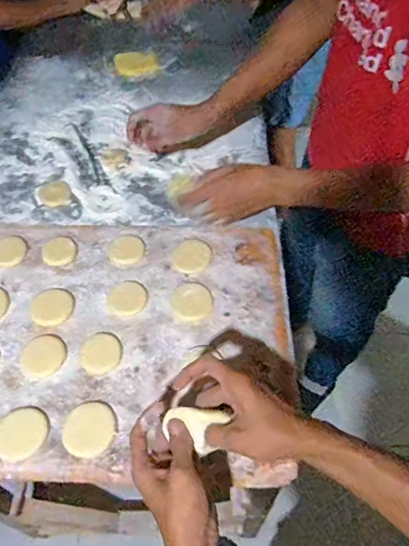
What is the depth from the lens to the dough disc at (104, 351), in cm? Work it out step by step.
Opposite edges: (101, 332), (101, 376)
Physical size across the line of sight ≈ 6.3 cm
Apparent size = 376 − 332 = 44 px
Focal length ≈ 450 px
Distance from the camera = focal length × physical size / apparent size = 450 × 6.3 / 44 = 64.4 cm
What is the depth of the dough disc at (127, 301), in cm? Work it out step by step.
Opposite edges: (107, 298), (148, 298)
Physical size across the line of sight ≈ 6.4 cm
Apparent size = 148 − 107 = 41 px
Distance from the camera = focal length × physical size / apparent size = 450 × 6.4 / 41 = 70.2 cm
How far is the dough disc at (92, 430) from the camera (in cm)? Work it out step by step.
Opposite edges: (89, 401), (89, 459)
Physical size across the line of sight ≈ 7.5 cm
Apparent size = 459 − 401 = 58 px
Distance from the camera = focal length × physical size / apparent size = 450 × 7.5 / 58 = 58.2 cm
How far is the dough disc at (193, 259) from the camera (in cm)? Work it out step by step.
Opposite edges: (170, 256), (211, 256)
Physical size across the line of sight ≈ 6.8 cm
Apparent size = 211 − 170 = 41 px
Distance from the camera = focal length × physical size / apparent size = 450 × 6.8 / 41 = 74.6 cm
